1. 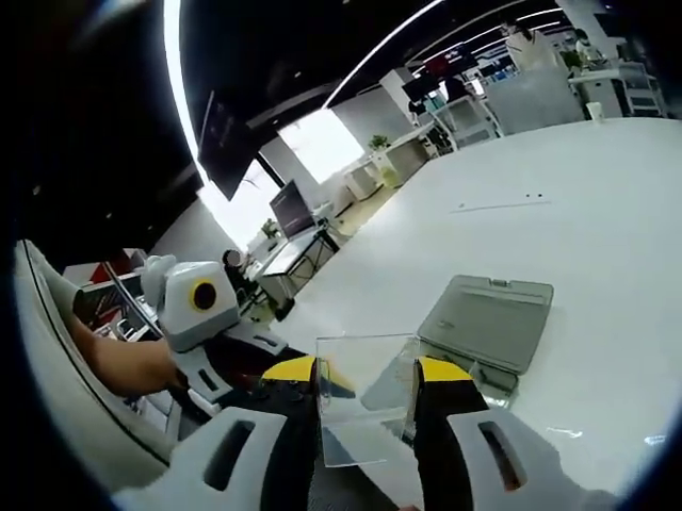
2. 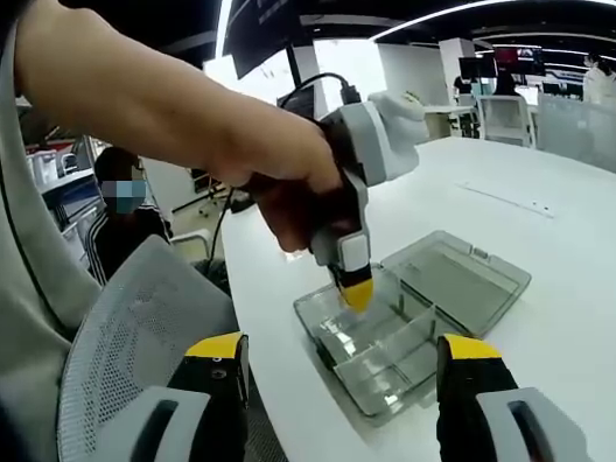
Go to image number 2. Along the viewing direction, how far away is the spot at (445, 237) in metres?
approximately 0.311m
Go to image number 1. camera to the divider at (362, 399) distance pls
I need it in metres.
approximately 0.092m
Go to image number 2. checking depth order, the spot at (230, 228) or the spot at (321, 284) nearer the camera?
the spot at (321, 284)
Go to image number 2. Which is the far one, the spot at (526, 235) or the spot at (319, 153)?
the spot at (526, 235)
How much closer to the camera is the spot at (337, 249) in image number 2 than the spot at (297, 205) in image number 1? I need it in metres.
0.788m
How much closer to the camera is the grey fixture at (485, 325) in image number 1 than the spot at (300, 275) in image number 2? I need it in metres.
0.140m
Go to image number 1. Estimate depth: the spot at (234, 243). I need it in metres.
approximately 3.762m
